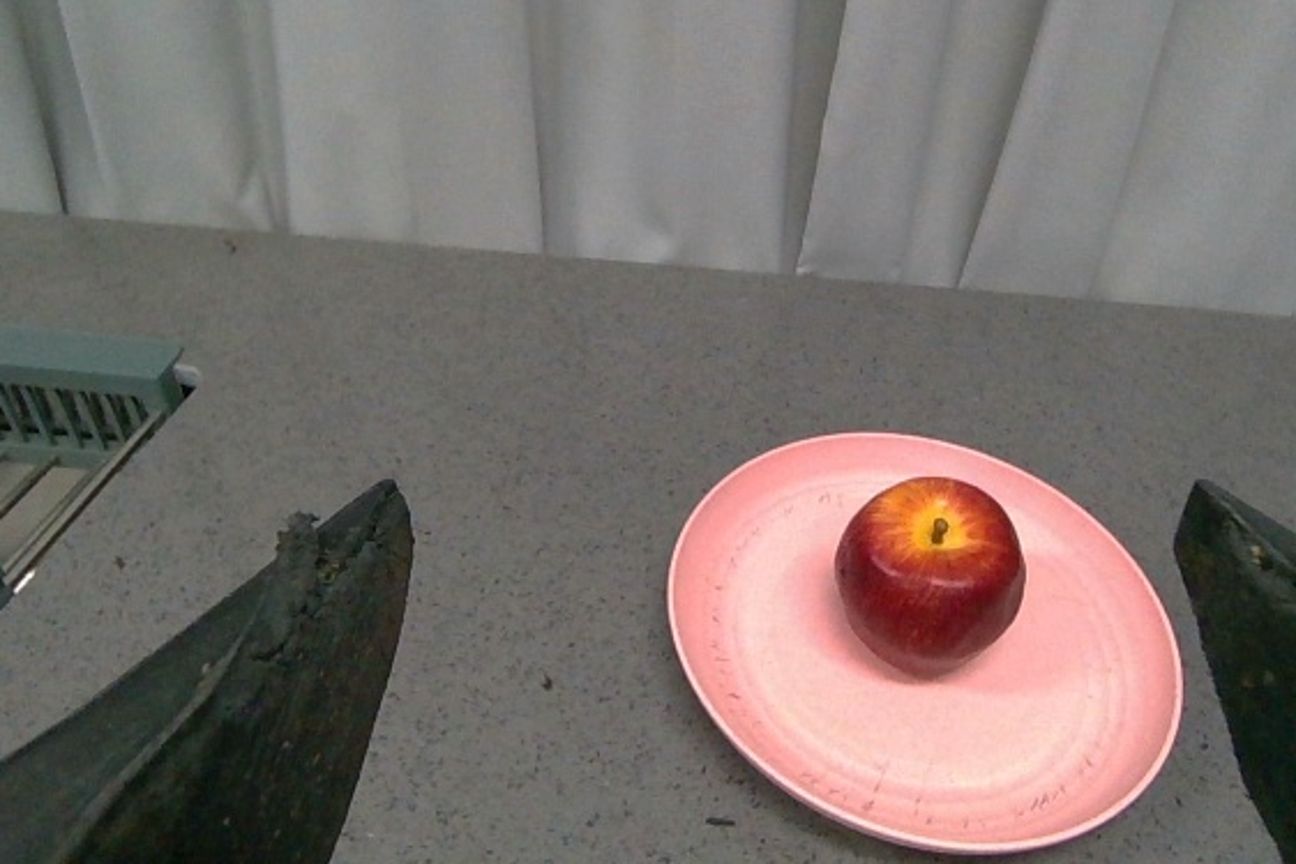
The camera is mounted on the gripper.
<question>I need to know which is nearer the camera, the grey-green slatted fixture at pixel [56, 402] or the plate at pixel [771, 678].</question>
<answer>The closer one is the plate.</answer>
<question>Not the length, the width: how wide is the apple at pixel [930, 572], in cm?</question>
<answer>8.1 centimetres, roughly.</answer>
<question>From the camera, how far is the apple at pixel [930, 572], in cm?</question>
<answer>It's 37.4 centimetres away.</answer>
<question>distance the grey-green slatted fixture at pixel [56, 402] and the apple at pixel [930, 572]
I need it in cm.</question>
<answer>Roughly 56.4 centimetres.</answer>
